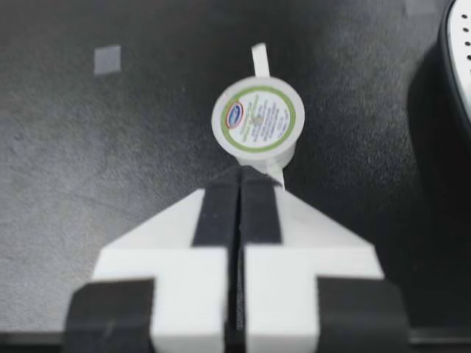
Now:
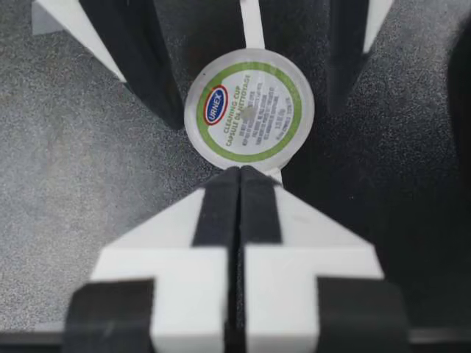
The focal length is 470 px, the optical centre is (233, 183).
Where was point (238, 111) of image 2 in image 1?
[250, 119]
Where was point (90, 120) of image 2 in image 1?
[137, 135]
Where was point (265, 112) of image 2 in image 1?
[269, 119]
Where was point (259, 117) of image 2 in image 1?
[265, 123]
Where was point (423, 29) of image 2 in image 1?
[388, 68]
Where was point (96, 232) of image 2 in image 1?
[140, 216]
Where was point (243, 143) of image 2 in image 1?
[254, 140]
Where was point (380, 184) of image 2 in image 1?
[358, 179]
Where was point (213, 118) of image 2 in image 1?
[232, 124]
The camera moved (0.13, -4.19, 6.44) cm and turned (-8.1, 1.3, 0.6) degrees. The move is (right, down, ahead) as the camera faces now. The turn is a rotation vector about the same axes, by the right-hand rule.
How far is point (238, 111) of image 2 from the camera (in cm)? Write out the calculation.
Match in image 1: (250, 119)
Lens distortion: small
Without the rotation = (250, 119) rotated by (8.1, -1.3, -0.6) degrees = (239, 49)
Shift in y = 49 - 111 = -62 px
Pixels from centre = 49 - 183 = -134 px
Depth = (focal length × move down - pixels from centre × move ahead) / shift = (470 × (-4.19) - (-134) × 6.44) / (-62) = (-1969.3 - (-862.96)) / (-62) = -1106.34 / (-62) = 17.8 cm
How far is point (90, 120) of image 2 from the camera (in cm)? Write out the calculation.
Match in image 1: (137, 135)
Lens distortion: small
Without the rotation = (137, 135) rotated by (8.1, -1.3, -0.6) degrees = (122, 67)
Shift in y = 67 - 120 = -53 px
Pixels from centre = 67 - 183 = -116 px
Depth = (focal length × move down - pixels from centre × move ahead) / shift = (470 × (-4.19) - (-116) × 6.44) / (-53) = (-1969.3 - (-747.04)) / (-53) = -1222.26 / (-53) = 23.1 cm
